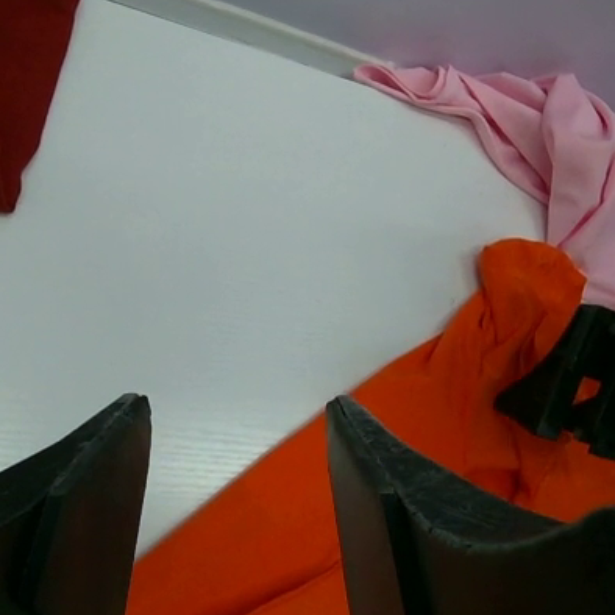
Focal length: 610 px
From the tips of the fingers, how far forward along the approach axis is the orange t-shirt at pixel column 236, row 606 in m? Leave out the unit.
0.029

